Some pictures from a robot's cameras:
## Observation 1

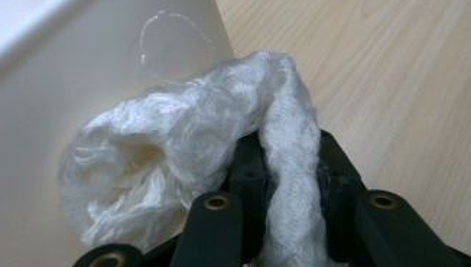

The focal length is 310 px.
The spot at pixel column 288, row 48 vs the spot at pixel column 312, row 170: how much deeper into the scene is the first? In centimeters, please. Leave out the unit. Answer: 16.7
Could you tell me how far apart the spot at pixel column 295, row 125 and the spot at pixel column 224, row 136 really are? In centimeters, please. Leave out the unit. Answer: 2.1
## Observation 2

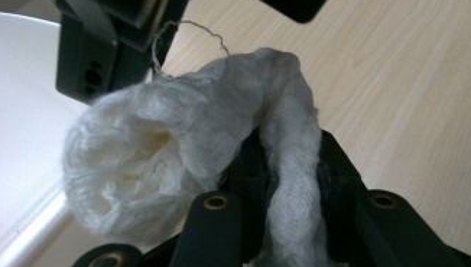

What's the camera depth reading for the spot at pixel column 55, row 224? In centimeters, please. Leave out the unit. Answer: 28.4
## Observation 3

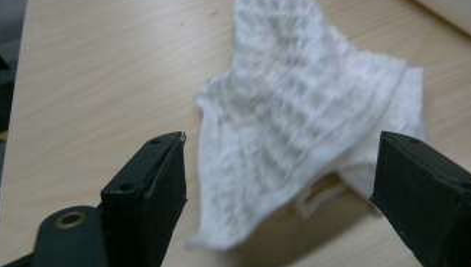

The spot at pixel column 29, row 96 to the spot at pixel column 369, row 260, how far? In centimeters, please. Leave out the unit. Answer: 28.2
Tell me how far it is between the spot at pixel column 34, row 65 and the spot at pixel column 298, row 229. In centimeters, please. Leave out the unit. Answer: 28.1
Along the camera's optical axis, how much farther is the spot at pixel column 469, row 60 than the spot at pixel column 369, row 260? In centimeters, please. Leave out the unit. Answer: 6.5
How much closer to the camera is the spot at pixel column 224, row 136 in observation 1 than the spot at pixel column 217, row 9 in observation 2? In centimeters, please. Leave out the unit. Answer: 34.3
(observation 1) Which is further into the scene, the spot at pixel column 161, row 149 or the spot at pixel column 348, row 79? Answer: spot at pixel column 348, row 79
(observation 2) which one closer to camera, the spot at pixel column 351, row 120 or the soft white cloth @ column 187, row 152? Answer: soft white cloth @ column 187, row 152
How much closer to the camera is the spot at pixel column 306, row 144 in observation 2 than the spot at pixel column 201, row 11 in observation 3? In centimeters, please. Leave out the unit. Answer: 22.0
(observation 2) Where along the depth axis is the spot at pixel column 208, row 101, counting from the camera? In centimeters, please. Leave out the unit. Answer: 8.7
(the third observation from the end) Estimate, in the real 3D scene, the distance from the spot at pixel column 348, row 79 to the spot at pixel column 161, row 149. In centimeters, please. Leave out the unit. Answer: 16.3
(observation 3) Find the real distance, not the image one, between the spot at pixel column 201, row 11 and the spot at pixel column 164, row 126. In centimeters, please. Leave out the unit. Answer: 14.3
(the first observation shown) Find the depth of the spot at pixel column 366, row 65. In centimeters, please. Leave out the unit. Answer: 21.7
